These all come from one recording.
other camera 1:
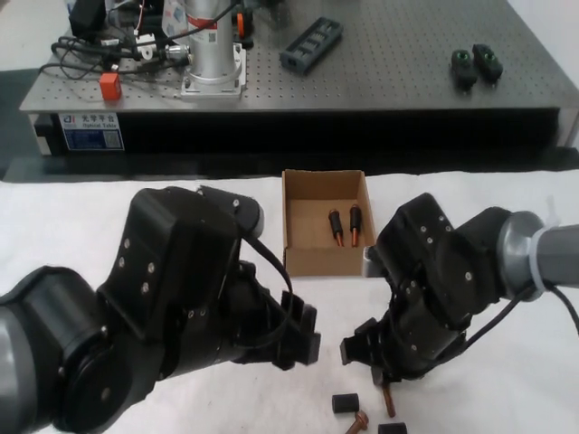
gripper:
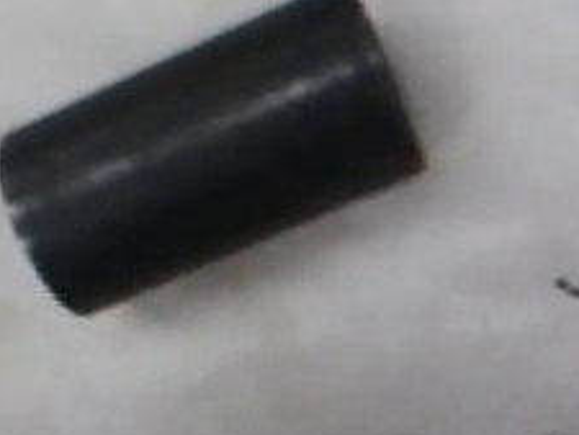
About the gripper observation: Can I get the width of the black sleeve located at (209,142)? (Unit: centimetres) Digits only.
1.7
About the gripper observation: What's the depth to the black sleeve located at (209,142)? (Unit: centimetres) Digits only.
10.6
